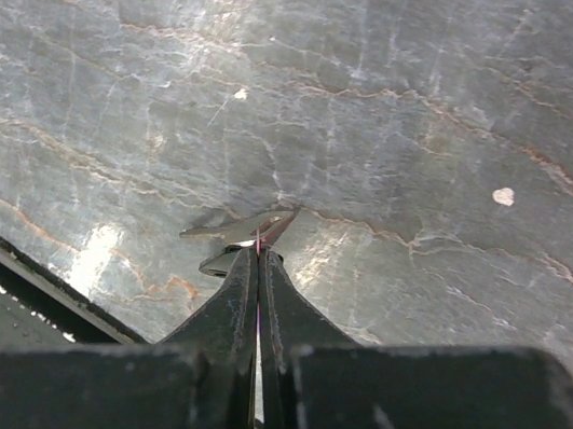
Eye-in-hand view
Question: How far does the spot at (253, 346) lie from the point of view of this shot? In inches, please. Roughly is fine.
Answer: It's about 3 inches away.

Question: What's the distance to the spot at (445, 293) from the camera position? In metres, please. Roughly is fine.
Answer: 0.18 metres or so.

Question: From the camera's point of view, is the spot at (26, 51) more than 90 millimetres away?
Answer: Yes

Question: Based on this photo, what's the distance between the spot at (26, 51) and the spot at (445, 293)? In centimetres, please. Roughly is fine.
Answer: Looks like 19 centimetres.

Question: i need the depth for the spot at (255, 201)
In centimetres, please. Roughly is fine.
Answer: It's roughly 18 centimetres from the lens.

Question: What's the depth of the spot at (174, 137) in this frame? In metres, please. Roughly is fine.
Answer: About 0.18 metres from the camera.

